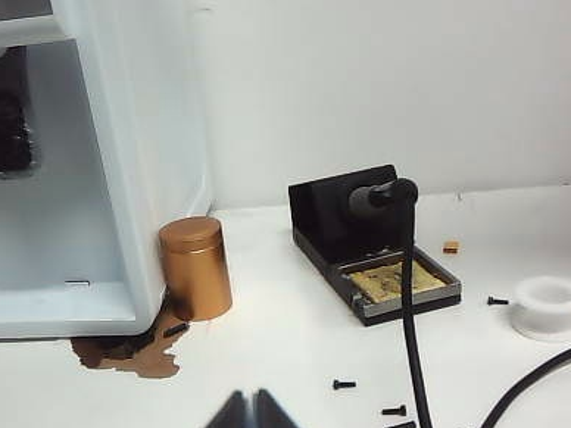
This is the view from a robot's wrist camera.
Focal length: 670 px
- viewer distance to the spot at pixel (536, 94): 62.2 centimetres
- viewer distance to the spot at pixel (268, 156): 66.4 centimetres
- viewer distance to the spot at pixel (169, 409): 39.0 centimetres
- viewer distance to the spot at pixel (262, 309): 48.6 centimetres
- viewer distance to the spot at pixel (480, 259): 52.7 centimetres
- viewer distance to the spot at pixel (546, 69): 61.3 centimetres
- d(the spot at pixel (268, 156), the spot at pixel (262, 309)): 21.8 centimetres
- depth reading for the spot at pixel (231, 36): 61.8 centimetres
